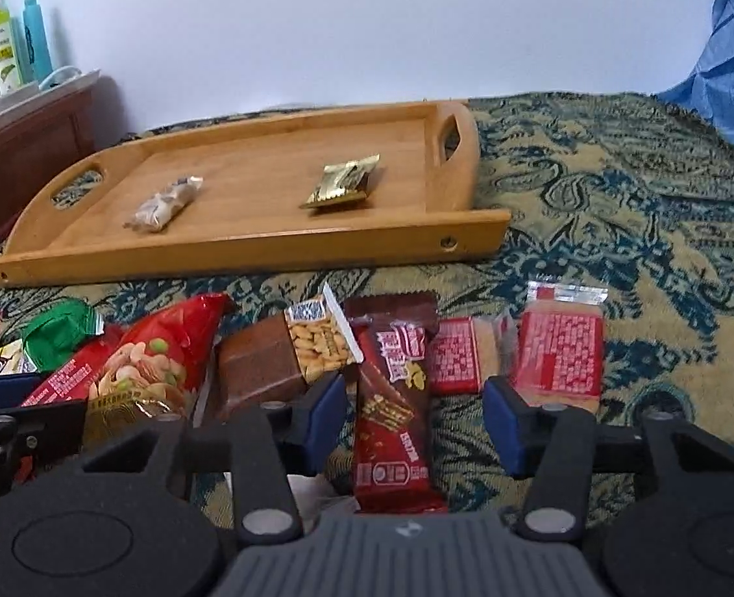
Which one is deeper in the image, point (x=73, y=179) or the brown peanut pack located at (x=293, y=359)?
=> My answer is point (x=73, y=179).
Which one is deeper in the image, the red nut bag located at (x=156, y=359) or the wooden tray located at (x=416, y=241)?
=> My answer is the wooden tray.
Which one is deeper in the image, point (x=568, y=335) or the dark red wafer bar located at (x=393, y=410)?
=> My answer is point (x=568, y=335).
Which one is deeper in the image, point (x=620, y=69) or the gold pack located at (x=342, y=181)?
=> My answer is point (x=620, y=69).
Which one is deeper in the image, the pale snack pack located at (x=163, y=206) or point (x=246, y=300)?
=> My answer is the pale snack pack located at (x=163, y=206).
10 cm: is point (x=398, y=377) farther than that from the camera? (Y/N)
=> Y
